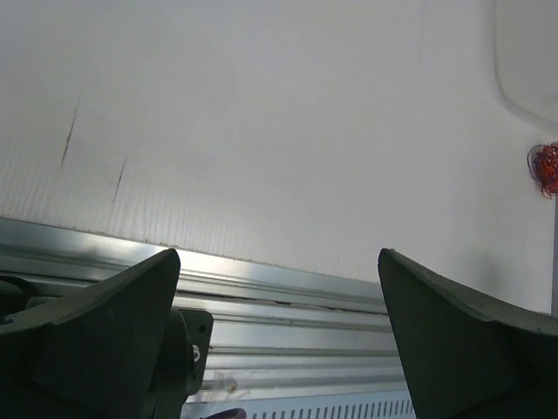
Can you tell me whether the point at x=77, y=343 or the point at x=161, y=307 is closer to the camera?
the point at x=77, y=343

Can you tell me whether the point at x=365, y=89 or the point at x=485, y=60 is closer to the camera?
the point at x=365, y=89

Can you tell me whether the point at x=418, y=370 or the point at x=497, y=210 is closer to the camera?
the point at x=418, y=370

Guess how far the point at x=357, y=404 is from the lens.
406 mm

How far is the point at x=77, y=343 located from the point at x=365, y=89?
434 mm

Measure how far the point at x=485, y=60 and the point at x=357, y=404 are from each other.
610 mm

